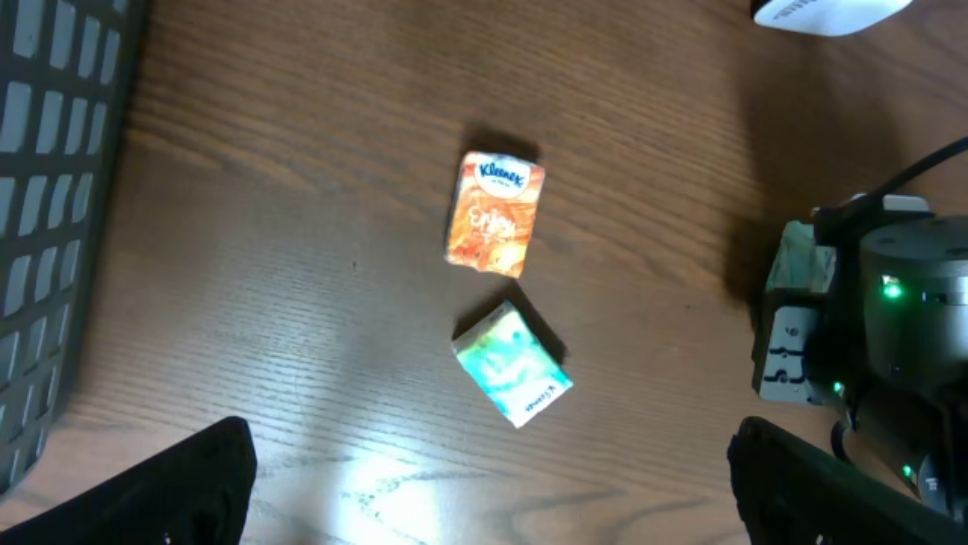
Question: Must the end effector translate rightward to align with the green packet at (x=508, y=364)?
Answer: yes

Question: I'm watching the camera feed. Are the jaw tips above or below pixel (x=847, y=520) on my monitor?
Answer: above

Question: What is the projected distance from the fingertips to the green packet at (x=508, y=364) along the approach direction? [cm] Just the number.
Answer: 20.1

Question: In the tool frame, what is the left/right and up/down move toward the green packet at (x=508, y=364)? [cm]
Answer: right: 1.4; down: 12.9

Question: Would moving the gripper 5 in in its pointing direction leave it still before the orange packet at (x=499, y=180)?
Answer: yes

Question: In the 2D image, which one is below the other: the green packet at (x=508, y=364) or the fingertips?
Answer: the fingertips

